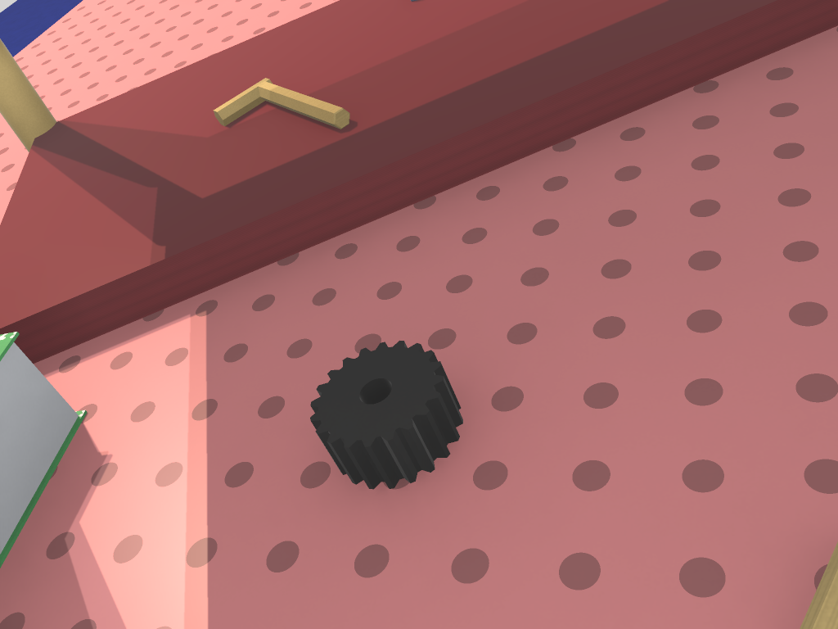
Question: Please give distance of the spot at pixel [263, 129] from the hex key near [282, 101]. I need it in cm.
Answer: 1.4 cm

Question: Which one is deeper in the image, the hex key near [282, 101] or the gear near [391, 423]?
Answer: the hex key

Question: camera-to-spot at pixel [263, 129] minus camera-to-spot at pixel [37, 345] in cm?
Answer: 4.4 cm

